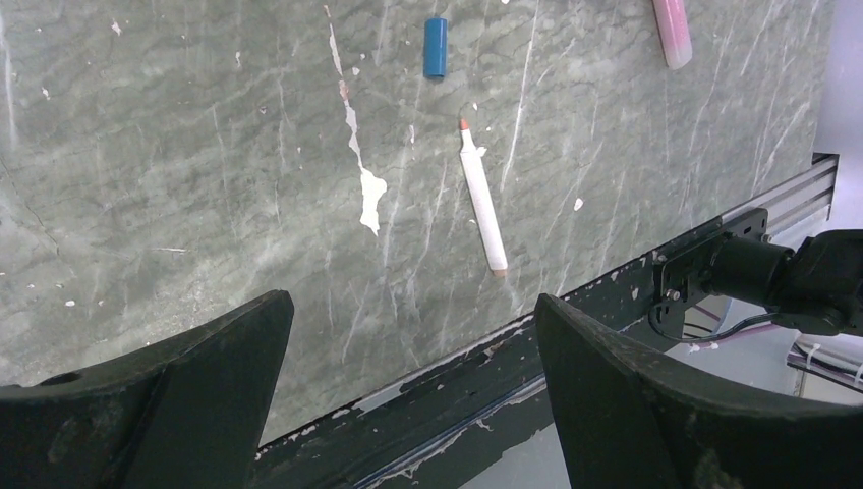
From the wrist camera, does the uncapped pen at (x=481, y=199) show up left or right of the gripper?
The answer is right.
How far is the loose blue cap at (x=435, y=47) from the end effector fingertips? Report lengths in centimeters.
16.4 centimeters away.
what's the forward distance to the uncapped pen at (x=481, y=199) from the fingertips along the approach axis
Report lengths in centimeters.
About 13.1 centimeters, forward only.
